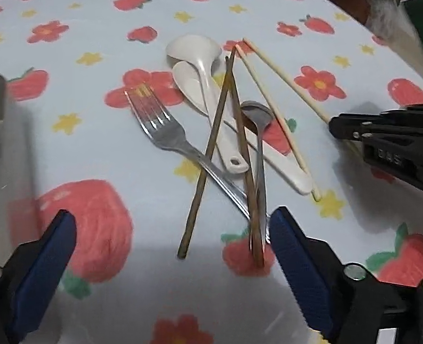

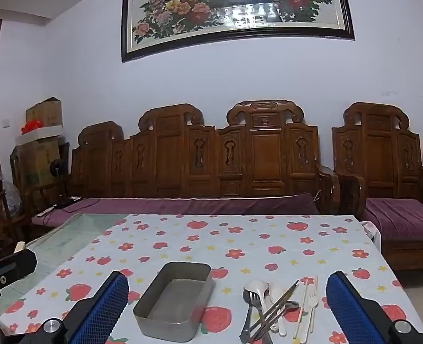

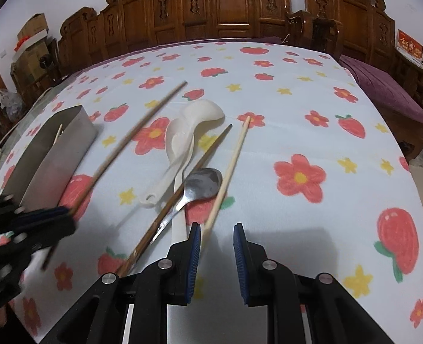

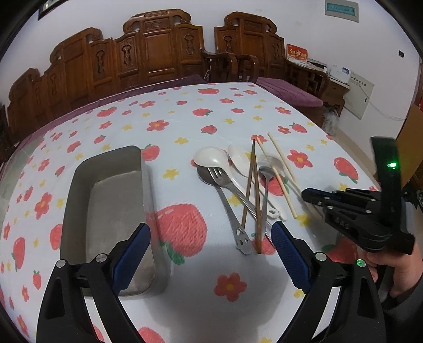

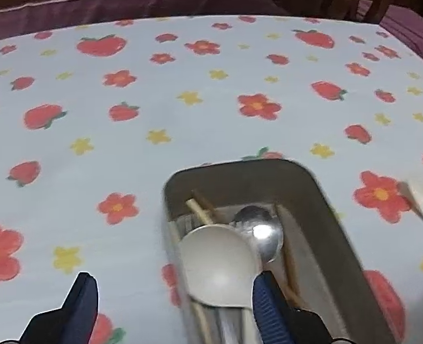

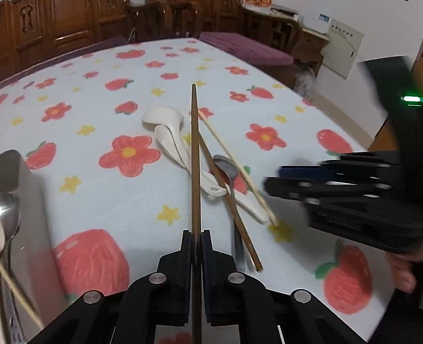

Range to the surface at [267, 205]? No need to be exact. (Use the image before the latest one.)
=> roughly 324 millimetres
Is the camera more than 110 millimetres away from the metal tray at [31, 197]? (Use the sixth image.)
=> yes
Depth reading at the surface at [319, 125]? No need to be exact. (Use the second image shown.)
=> roughly 1541 millimetres
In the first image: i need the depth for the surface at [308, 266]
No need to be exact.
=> roughly 87 millimetres
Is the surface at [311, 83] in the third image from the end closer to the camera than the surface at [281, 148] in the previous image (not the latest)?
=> no
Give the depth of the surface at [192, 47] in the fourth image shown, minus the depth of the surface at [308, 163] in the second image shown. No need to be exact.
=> -578 millimetres
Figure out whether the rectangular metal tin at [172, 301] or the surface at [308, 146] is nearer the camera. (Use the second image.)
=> the rectangular metal tin at [172, 301]
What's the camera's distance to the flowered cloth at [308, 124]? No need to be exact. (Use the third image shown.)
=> roughly 213 millimetres
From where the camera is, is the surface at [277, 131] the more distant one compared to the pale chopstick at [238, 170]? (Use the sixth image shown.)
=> yes
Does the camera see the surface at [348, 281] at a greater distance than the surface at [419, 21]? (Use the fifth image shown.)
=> no
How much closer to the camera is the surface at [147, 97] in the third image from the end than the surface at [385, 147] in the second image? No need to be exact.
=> 841 millimetres
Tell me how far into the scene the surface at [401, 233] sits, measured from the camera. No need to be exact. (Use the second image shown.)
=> roughly 845 millimetres
